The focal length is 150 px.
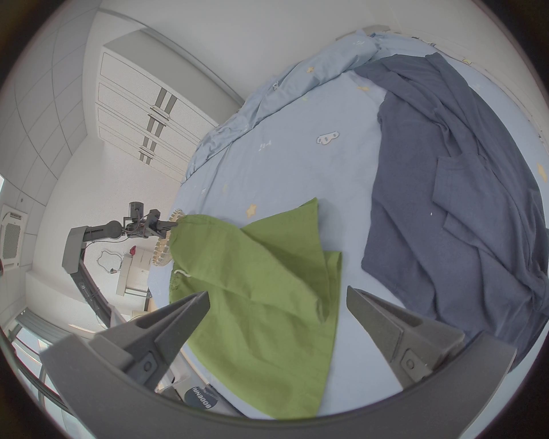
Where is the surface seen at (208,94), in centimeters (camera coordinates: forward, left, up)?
(110.0, 64.3, 123.1)

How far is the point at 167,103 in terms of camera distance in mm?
943

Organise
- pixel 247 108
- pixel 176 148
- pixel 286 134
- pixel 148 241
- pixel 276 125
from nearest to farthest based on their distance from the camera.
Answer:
1. pixel 286 134
2. pixel 276 125
3. pixel 247 108
4. pixel 176 148
5. pixel 148 241

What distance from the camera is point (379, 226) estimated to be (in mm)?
156

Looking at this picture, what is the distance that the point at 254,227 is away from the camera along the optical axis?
0.261 m

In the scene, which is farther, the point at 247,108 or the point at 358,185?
the point at 247,108

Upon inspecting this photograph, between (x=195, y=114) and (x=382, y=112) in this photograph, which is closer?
(x=382, y=112)

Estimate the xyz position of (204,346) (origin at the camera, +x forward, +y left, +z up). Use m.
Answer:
(0.215, 0.136, -0.245)

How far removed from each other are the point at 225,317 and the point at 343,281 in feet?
0.748

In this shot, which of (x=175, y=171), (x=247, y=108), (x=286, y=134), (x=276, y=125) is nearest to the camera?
(x=286, y=134)

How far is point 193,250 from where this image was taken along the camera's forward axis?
35.5cm

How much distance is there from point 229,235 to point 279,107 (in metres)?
0.541

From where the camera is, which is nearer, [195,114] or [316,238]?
[316,238]

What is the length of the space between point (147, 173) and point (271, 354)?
2994mm

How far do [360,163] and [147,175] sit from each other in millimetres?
3034

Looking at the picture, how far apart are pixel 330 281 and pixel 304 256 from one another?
4.7 cm

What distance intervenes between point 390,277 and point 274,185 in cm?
27.7

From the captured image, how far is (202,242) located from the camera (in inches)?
13.74

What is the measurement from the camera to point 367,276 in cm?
15.1

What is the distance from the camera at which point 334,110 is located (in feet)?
0.994

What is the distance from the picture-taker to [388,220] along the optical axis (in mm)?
150

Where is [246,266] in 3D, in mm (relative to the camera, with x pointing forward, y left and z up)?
(242, 47, -78)

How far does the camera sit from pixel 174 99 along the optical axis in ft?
2.988
